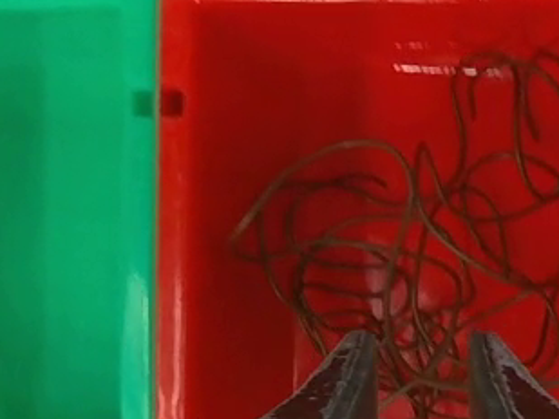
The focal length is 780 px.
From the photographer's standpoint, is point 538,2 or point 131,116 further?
point 131,116

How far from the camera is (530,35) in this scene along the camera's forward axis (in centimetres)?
20.5

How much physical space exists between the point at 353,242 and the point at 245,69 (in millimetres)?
71

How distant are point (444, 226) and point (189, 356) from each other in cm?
9.7

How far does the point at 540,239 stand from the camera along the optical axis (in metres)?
0.243

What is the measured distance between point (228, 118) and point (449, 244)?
0.273 feet

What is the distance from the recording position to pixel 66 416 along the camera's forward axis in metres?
0.314

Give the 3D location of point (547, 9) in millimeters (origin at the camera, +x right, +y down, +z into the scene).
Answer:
(64, -48, 181)

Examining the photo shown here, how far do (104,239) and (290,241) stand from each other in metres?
0.080

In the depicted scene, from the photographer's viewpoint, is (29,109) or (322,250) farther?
(29,109)

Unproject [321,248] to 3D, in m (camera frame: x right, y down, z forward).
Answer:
(0.015, 0.014, 0.272)

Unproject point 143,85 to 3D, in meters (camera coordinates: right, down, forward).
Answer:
(-0.033, -0.031, 0.213)

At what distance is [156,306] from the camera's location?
0.692 feet

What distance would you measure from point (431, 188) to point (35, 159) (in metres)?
0.152

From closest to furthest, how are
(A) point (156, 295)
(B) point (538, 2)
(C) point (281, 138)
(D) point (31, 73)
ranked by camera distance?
1. (B) point (538, 2)
2. (A) point (156, 295)
3. (C) point (281, 138)
4. (D) point (31, 73)

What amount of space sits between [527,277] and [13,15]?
0.169 metres

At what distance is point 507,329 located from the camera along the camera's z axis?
0.815 feet

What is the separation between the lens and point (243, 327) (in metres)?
0.234

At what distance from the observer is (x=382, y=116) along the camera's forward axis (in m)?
0.265

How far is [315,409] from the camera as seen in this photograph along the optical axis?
0.102m

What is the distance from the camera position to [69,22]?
0.776ft

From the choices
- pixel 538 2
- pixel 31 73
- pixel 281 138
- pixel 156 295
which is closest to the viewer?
pixel 538 2

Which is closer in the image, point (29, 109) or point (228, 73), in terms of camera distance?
point (228, 73)
